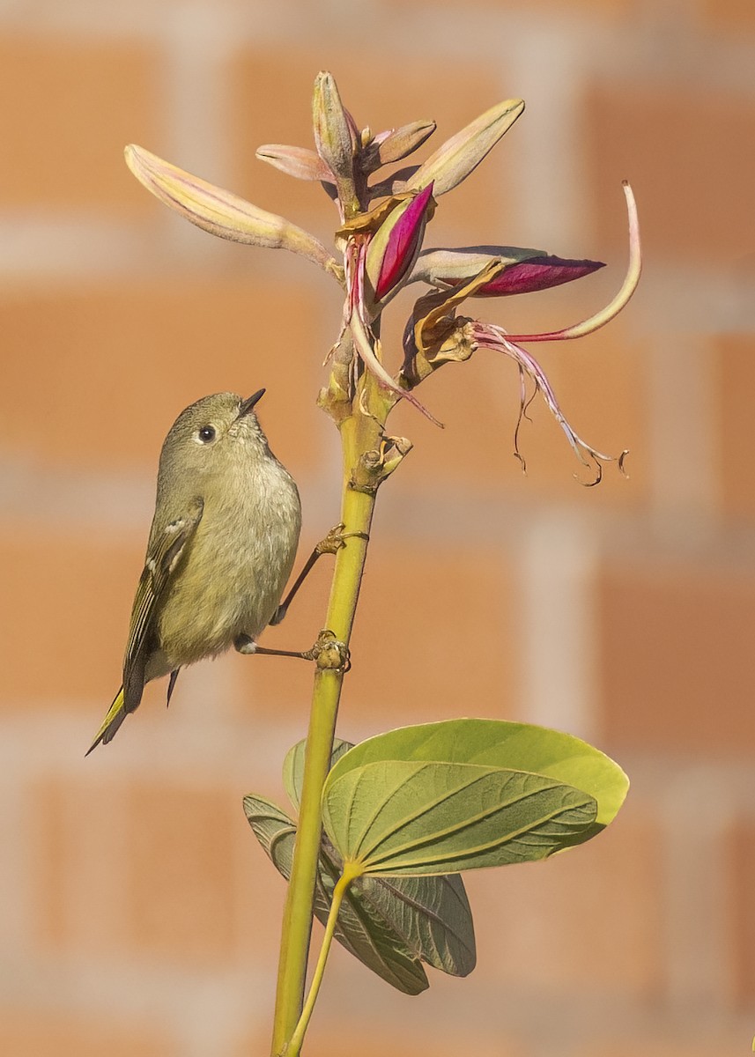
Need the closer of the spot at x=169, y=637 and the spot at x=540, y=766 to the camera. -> The spot at x=540, y=766
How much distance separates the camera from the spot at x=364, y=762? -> 12.5 inches
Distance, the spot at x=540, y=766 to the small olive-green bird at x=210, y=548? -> 9.2 inches
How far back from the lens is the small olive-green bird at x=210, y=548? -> 21.2 inches
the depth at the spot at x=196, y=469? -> 21.9 inches
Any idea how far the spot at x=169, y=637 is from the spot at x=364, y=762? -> 8.7 inches
